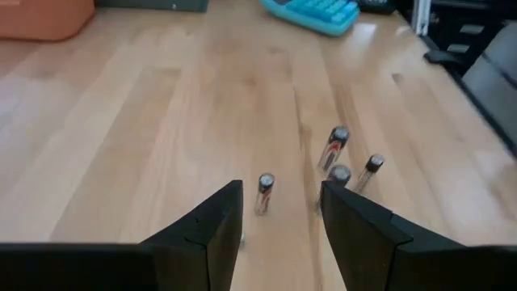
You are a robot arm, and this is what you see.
Q1. What's the forward offset of the battery seen at column 340, row 133 from the fingertips along the tool axis?
A1. 0.100 meters

Q2. Would the tool's pointing direction hit within 0.04 meters of the battery seen at column 340, row 133? (yes/no)
A2. no

